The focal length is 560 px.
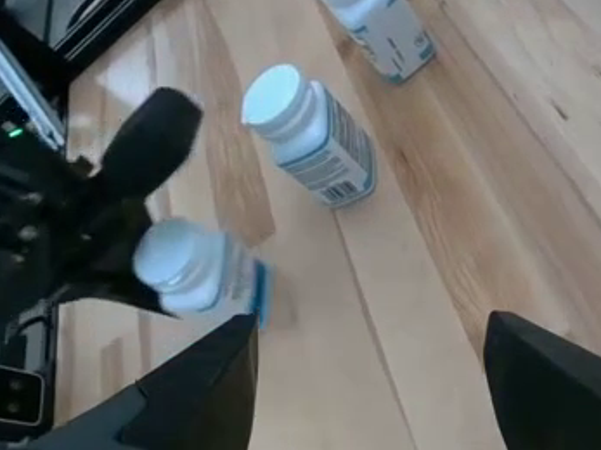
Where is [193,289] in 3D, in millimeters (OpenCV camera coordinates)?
(-57, 35, 301)

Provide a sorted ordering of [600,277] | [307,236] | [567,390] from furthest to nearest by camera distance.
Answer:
[307,236] > [600,277] > [567,390]

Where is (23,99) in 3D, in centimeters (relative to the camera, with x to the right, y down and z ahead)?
(-31.9, -14.4, 66.1)

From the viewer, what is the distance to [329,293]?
1.087 feet

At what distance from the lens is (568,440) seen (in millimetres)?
74

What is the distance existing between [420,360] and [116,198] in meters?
0.174

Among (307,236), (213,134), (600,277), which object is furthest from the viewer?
(213,134)

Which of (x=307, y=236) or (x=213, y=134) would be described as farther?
(x=213, y=134)

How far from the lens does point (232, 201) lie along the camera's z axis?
42.5 cm

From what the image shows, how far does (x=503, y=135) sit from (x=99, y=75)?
1.749ft

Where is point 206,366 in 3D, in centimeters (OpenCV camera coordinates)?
(-1.3, 2.0, 8.1)

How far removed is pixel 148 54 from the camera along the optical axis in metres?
0.631

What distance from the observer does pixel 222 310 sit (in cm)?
32.6

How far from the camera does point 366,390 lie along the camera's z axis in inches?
11.39

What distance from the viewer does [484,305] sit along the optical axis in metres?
0.272

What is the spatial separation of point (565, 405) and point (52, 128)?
68.2cm

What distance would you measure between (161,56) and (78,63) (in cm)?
17.1

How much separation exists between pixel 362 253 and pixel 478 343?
0.091 metres

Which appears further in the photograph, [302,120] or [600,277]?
[302,120]

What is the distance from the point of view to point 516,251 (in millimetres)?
274

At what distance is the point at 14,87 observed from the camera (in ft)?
2.166

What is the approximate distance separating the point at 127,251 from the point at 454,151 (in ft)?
0.632
